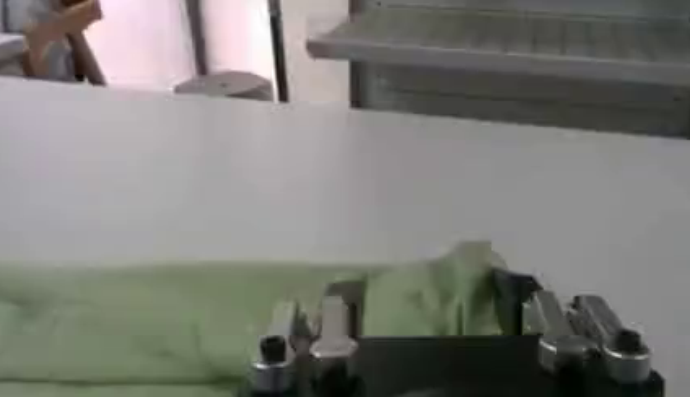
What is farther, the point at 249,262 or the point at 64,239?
the point at 64,239

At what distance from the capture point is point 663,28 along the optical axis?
1.162m

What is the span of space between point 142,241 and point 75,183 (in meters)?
0.129

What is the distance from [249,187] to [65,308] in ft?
0.529

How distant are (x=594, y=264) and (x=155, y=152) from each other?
0.397 meters

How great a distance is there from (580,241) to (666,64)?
30.87 inches

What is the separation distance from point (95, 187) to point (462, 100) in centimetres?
114.3

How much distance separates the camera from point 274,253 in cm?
36.8

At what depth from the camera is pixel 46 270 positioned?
0.366 m

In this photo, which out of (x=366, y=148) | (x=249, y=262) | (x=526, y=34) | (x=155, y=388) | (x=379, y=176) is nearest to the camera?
(x=155, y=388)

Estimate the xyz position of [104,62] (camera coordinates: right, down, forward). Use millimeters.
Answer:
(-919, -528, 2204)

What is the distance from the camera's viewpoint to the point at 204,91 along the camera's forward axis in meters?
1.696

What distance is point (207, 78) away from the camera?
181.7 centimetres

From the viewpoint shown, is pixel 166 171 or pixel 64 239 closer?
pixel 64 239

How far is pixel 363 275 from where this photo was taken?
33.6 centimetres

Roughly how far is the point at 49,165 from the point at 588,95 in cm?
121.7

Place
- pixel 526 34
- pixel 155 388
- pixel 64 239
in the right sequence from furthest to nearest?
pixel 526 34 → pixel 64 239 → pixel 155 388

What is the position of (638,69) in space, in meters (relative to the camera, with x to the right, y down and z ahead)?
(0.555, -0.245, 0.945)

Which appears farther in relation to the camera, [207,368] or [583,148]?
[583,148]

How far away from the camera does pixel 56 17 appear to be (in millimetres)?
1541

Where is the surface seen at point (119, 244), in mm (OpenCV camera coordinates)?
(-150, 31, 389)

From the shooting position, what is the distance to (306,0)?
5.621ft

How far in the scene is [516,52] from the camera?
40.31 inches
